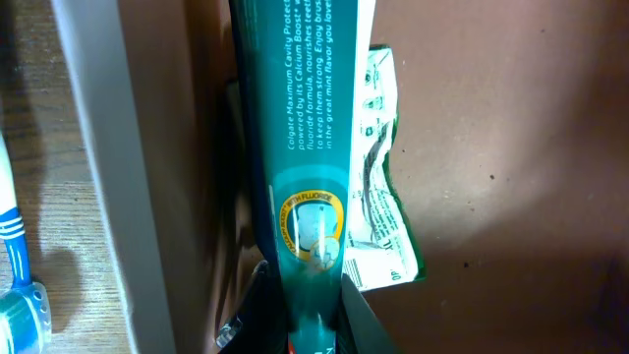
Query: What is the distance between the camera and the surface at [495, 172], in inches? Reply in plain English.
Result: It's roughly 5.7 inches from the lens.
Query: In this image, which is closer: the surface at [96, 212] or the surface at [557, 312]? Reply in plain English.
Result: The surface at [96, 212] is in front.
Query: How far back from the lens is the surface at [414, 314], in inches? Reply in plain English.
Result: About 6.5 inches.
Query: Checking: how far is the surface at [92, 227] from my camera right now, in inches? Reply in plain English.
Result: The depth is 5.6 inches.
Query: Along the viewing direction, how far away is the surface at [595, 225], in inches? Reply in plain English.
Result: Close to 6.2 inches.
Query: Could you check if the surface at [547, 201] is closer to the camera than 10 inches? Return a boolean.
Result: true
